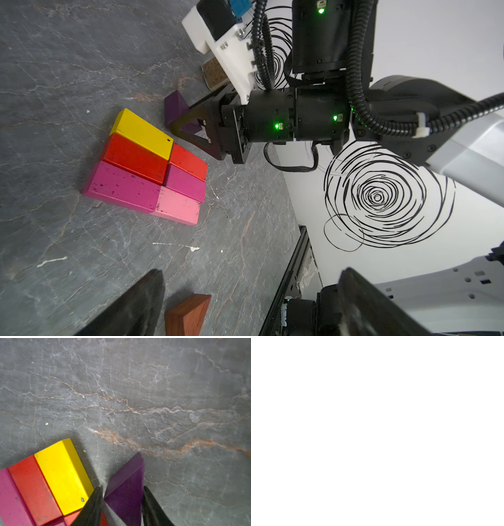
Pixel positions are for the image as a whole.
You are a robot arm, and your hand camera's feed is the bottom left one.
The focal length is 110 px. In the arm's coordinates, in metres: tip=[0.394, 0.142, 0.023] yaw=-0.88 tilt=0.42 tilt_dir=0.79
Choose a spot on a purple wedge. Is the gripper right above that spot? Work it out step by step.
Purple wedge: pixel (125, 489)
Going straight down, the gripper lands at: (122, 491)
Gap right in the image ≈ 0.003 m
Gap up in the image ≈ 0.010 m
Image right, in the arm's axes = (cos(yaw), sin(yaw)) = (cos(-0.88), sin(-0.88)) = (0.637, -0.771)
Image up, in the arm's axes = (-sin(yaw), cos(yaw)) = (0.771, 0.637)
Move = gap right × image right + gap up × image up = 0.003 × (0.637, -0.771) + 0.010 × (0.771, 0.637) = (0.010, 0.004) m
Goal = tip + move = (0.394, 0.142) + (0.010, 0.004) = (0.404, 0.146) m
Distance to move = √(0.010² + 0.004²) = 0.011 m
Lined up (within 0.02 m)? 0.011 < 0.02, so yes
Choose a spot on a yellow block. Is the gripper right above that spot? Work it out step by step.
Yellow block: pixel (61, 476)
Going straight down, the gripper lands at: (122, 491)
Gap right in the image ≈ -0.054 m
Gap up in the image ≈ 0.013 m
Image right, in the arm's axes = (cos(yaw), sin(yaw)) = (cos(-0.88), sin(-0.88)) = (0.637, -0.771)
Image up, in the arm's axes = (-sin(yaw), cos(yaw)) = (0.771, 0.637)
Move = gap right × image right + gap up × image up = -0.054 × (0.637, -0.771) + 0.013 × (0.771, 0.637) = (-0.024, 0.050) m
Goal = tip + move = (0.394, 0.142) + (-0.024, 0.050) = (0.370, 0.192) m
Distance to move = √((-0.024)² + 0.050²) = 0.055 m
Lined up (within 0.02 m)? 0.055 ≥ 0.02, so no
